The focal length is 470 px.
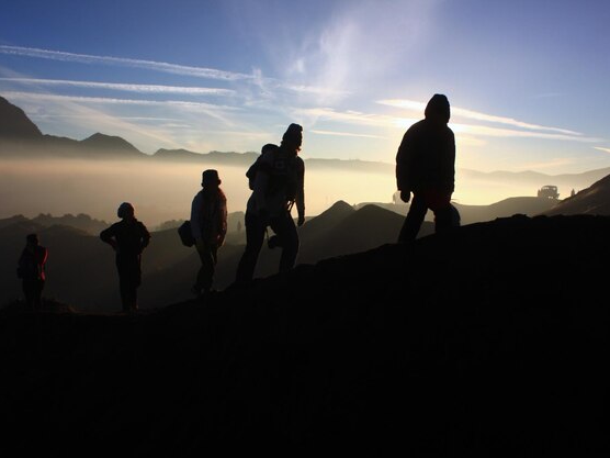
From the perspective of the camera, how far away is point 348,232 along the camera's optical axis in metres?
44.0

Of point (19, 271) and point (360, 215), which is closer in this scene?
point (19, 271)

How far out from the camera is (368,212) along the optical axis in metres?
46.1

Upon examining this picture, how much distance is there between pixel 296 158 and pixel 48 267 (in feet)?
281

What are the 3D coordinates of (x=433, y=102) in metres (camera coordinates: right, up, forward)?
(1.55, 1.52, 5.61)

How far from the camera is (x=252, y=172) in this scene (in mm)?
6717

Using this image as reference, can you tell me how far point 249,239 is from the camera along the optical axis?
6561 mm

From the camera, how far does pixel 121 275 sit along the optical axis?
910 centimetres

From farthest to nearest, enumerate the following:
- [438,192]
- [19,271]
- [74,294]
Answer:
1. [74,294]
2. [19,271]
3. [438,192]

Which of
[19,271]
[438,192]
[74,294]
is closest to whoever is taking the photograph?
[438,192]

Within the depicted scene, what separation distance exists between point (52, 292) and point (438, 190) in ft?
243

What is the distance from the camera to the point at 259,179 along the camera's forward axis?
6466mm

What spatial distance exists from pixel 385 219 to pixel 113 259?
53.5 m

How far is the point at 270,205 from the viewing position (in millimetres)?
6583

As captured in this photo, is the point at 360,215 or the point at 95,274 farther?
the point at 95,274

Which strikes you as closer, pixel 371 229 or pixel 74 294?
pixel 371 229

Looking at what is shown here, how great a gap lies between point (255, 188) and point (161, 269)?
186ft

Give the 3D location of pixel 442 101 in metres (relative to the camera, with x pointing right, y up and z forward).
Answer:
(1.66, 1.54, 5.63)

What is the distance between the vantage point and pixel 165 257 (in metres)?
79.6

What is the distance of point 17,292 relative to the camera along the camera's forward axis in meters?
74.1

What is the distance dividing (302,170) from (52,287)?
2978 inches

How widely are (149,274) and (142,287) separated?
19.8 ft

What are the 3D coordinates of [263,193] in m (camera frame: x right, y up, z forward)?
(-0.57, 0.49, 6.49)
